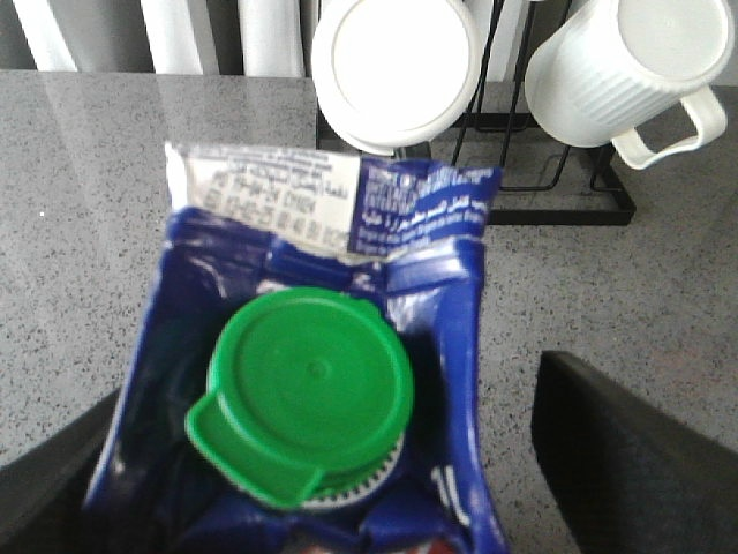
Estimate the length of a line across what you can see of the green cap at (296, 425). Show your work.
Actual size ≈ 3.4 cm
Opposite edges: (264, 504), (350, 296)
Size in pixels = sqrt((350 - 264)^2 + (504 - 296)^2) = 225 px
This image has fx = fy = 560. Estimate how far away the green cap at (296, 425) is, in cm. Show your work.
Distance = focal length * actual size / size in pixels = 560 * 3.4 / 225 = 8.5 cm
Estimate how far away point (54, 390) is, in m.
0.295
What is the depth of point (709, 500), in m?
0.064
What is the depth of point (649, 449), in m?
0.075
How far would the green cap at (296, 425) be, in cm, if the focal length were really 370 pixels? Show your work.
Distance = focal length * actual size / size in pixels = 370 * 3.4 / 225 = 5.6 cm
